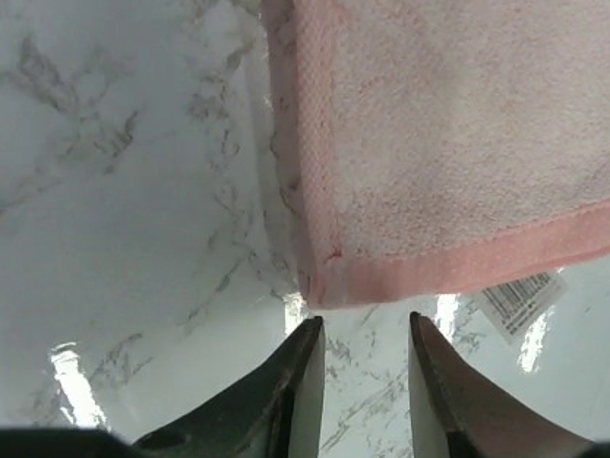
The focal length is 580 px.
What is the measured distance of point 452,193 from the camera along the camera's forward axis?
0.147 meters

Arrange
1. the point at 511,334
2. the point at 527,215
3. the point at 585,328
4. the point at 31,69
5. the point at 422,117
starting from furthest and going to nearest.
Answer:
1. the point at 585,328
2. the point at 511,334
3. the point at 527,215
4. the point at 422,117
5. the point at 31,69

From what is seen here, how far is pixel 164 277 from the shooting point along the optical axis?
0.471 feet

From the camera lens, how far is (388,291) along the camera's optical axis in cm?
15.0

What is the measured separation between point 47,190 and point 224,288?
0.048 m

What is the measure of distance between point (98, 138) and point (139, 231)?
0.023 metres

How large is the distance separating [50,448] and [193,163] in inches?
3.93

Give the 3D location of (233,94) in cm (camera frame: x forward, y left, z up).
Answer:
(12.6, 1.5, 2.9)

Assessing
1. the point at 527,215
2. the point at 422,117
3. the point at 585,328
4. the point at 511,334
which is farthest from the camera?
the point at 585,328

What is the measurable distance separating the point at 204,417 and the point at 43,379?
0.080 metres

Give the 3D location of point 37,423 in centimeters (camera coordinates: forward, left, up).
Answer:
(15.3, 6.9, -5.0)

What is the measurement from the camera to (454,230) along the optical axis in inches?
5.91

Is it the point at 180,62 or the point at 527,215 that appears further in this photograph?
the point at 527,215

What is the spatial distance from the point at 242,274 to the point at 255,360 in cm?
3.1

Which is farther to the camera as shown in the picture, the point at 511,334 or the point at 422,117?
the point at 511,334

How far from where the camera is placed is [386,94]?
131 mm

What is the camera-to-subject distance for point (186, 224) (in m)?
0.138

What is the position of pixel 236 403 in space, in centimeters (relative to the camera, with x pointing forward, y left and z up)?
(9.1, 1.1, -2.8)

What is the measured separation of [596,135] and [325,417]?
12.3cm

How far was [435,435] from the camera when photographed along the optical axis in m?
0.087

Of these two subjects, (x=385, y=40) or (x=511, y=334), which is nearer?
(x=385, y=40)

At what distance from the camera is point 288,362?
0.362 ft

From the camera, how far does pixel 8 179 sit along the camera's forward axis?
0.396ft
